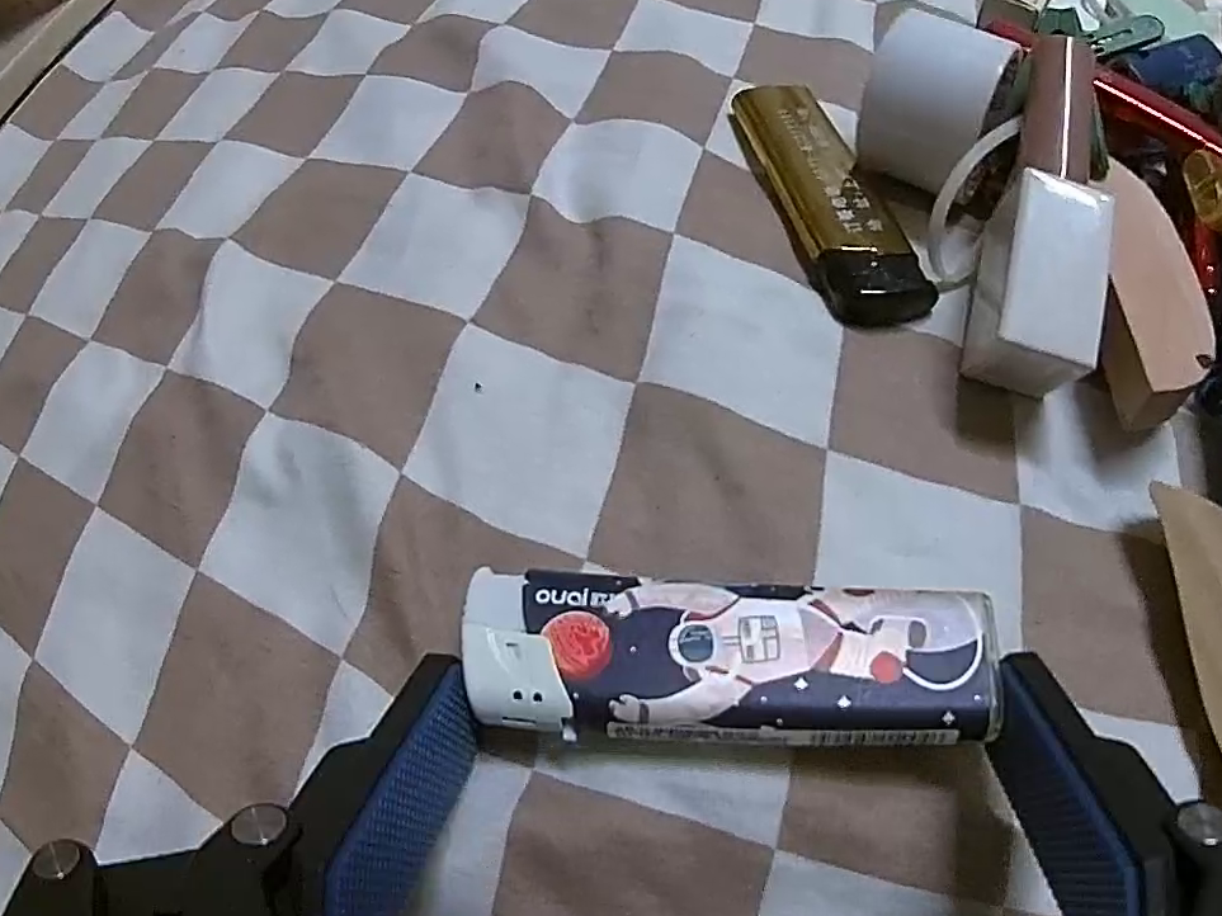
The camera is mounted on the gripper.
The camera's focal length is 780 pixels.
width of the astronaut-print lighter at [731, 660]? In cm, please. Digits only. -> 2.2
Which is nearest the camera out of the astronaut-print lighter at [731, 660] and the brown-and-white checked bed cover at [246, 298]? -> astronaut-print lighter
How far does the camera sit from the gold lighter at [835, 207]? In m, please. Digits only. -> 0.172
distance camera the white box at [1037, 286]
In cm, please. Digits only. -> 13.7
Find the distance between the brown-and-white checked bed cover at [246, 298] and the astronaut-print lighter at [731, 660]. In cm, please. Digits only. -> 14.6
